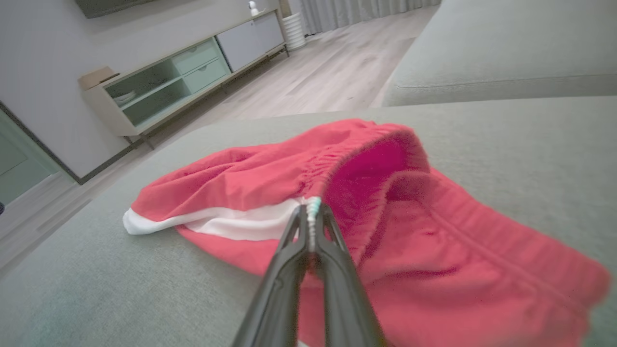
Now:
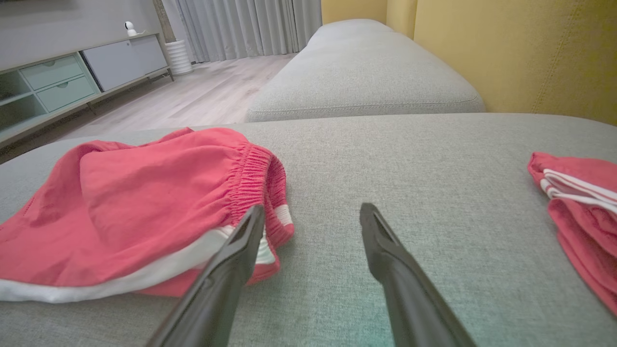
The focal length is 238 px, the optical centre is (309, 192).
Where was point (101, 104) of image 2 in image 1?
[231, 83]
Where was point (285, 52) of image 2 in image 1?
[405, 9]
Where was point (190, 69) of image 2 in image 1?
[303, 43]
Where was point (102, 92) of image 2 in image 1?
[232, 73]
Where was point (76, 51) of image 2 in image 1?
[212, 36]
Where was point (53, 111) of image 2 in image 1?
[196, 92]
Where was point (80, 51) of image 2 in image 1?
[215, 35]
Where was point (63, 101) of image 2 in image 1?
[203, 83]
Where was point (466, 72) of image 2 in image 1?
out of view
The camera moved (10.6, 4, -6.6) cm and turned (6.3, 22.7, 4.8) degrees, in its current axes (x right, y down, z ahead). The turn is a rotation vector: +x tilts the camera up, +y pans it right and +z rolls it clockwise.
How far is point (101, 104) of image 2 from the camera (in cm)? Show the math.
Match in image 1: (231, 83)
Lens distortion: small
Without the rotation = (231, 83) rotated by (-6.3, -22.7, -4.8) degrees = (100, 103)
Shift in x = 100 - 101 = -1 px, too small to triangulate
Estimated depth ≈ 225.5 cm
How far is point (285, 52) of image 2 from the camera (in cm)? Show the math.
Match in image 1: (405, 9)
Lens distortion: small
Without the rotation = (405, 9) rotated by (-6.3, -22.7, -4.8) degrees = (291, 54)
Shift in x = 291 - 285 = 6 px, too small to triangulate
Estimated depth ≈ 329.9 cm
